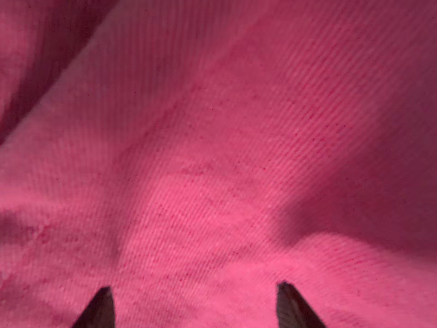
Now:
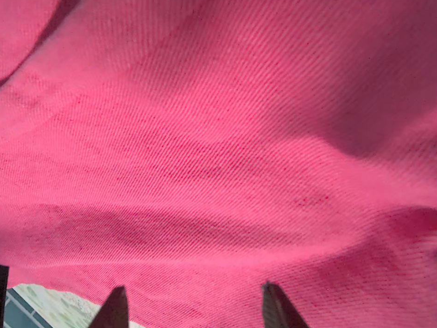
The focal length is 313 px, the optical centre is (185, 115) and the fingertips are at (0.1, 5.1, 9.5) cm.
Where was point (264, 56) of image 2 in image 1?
[318, 100]
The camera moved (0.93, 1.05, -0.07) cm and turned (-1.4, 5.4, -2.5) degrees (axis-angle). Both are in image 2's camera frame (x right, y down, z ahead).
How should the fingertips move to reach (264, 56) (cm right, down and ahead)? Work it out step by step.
In image 1: (318, 100)
Lens distortion: small, but non-square pixels can throw off triangulation
Depth ≈ 9.8 cm
Right of the camera = (x − centre x) × depth / focal length = (264 − 185) × 9.8 / 313 = 2.5 cm
Down from the camera = (y − centre y) × depth / focal length = (56 − 115) × 9.8 / 313 = -1.8 cm
Offset = (right, down, depth) − fingertips = (2.5, -1.8, 9.8) − (0.1, 5.1, 9.5) = (2.4, -6.9, 0.3) cm
Between the fingers? no
